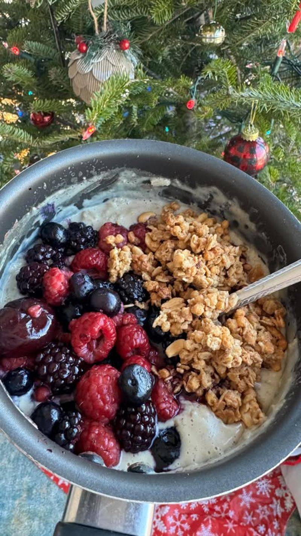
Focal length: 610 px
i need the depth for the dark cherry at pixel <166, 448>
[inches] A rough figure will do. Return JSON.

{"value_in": 10}

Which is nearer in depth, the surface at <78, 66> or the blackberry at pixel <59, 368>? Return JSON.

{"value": "blackberry at pixel <59, 368>"}

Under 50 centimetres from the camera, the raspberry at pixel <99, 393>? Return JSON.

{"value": true}

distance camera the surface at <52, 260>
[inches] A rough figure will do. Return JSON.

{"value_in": 12}

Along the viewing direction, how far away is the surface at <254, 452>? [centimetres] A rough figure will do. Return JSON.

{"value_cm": 24}

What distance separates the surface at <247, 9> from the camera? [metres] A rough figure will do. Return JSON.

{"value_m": 0.32}

